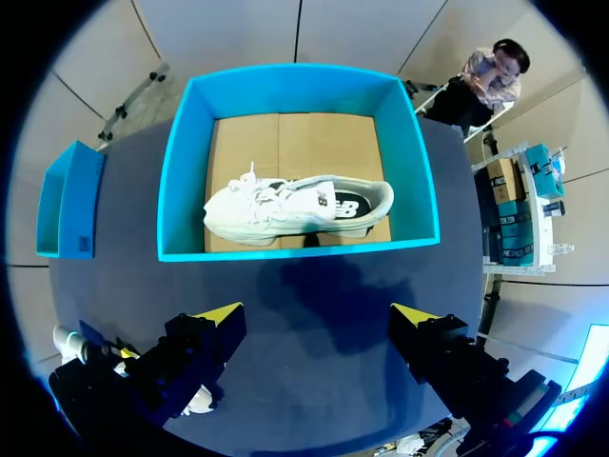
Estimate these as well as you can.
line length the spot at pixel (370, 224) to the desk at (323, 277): 0.135 meters
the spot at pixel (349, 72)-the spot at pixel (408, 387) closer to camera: the spot at pixel (349, 72)
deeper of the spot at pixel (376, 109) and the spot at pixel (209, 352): the spot at pixel (376, 109)
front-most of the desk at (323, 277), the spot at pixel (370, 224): the spot at pixel (370, 224)
